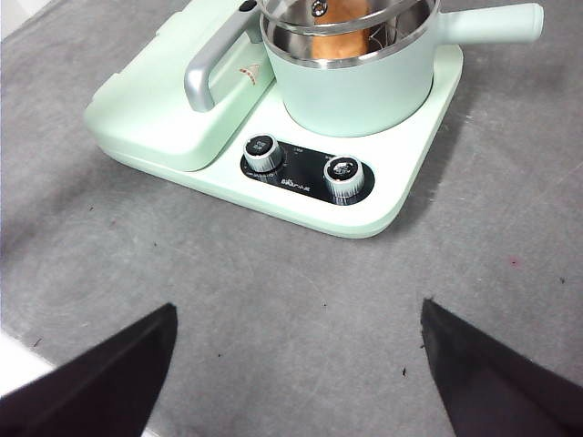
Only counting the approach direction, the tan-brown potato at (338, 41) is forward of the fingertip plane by 27.3 centimetres.
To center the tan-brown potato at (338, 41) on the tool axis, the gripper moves 3.3 centimetres right and 8.5 centimetres up.
